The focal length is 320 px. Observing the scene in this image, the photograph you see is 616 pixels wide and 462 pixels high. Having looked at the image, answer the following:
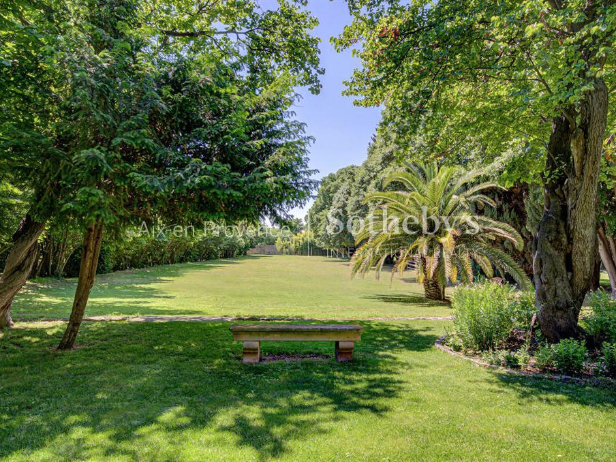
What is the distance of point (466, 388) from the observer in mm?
3834

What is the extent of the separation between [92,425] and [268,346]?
3.13 meters

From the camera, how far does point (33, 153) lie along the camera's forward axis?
4355 millimetres

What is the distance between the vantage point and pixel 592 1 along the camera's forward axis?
15.2 ft

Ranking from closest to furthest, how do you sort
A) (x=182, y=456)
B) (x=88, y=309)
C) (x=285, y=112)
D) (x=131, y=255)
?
1. (x=182, y=456)
2. (x=285, y=112)
3. (x=88, y=309)
4. (x=131, y=255)

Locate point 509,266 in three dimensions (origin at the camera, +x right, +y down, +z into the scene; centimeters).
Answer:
(660, 117, 1053)

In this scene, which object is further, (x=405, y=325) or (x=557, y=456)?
(x=405, y=325)

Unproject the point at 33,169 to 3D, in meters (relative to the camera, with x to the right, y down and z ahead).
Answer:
(-3.88, -0.87, 4.54)

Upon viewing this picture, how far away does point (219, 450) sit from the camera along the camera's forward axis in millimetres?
2568

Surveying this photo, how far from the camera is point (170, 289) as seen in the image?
15.6 metres

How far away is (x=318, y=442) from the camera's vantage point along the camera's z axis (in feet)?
8.79

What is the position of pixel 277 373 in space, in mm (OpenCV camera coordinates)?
(-413, 1947, 4383)

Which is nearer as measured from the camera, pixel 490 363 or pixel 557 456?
pixel 557 456

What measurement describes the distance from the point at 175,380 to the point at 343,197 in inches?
1344

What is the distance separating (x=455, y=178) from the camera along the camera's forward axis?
15.5 metres

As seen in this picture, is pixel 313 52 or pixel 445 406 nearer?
pixel 445 406

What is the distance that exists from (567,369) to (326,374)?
3.19 m

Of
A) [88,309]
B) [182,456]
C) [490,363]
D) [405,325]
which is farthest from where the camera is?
[88,309]

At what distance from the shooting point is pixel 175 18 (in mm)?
7973

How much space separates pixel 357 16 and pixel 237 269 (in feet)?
79.9

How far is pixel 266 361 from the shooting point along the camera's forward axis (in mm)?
4938

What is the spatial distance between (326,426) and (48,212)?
4924 mm

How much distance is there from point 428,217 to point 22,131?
452 inches
